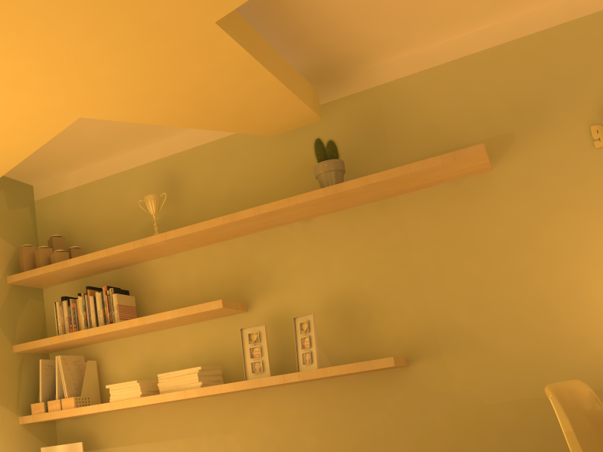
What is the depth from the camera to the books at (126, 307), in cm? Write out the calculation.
Edge pixels: (118, 293), (118, 321)
Actual size across the view ≈ 15.2 cm
Size in pixels = 321 − 293 = 28 px
Focal length ≈ 680 px
Depth = focal length × actual size ÷ size in pixels = 680 × 15.2 ÷ 28 = 369.1 cm
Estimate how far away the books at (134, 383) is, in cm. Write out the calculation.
Edge pixels: (106, 385), (157, 385)
Actual size across the view ≈ 27.3 cm
Size in pixels = 157 − 106 = 51 px
Depth = focal length × actual size ÷ size in pixels = 680 × 27.3 ÷ 51 = 364.0 cm
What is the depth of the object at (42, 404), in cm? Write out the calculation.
Edge pixels: (50, 377), (37, 414)
Actual size across the view ≈ 22.1 cm
Size in pixels = √((50 − 37)² + (414 − 377)²) = 39 px
Depth = focal length × actual size ÷ size in pixels = 680 × 22.1 ÷ 39 = 385.3 cm
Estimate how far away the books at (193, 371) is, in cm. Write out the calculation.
Edge pixels: (157, 375), (221, 369)
Actual size across the view ≈ 32.9 cm
Size in pixels = √((221 − 157)² + (375 − 369)²) = 64 px
Depth = focal length × actual size ÷ size in pixels = 680 × 32.9 ÷ 64 = 349.6 cm
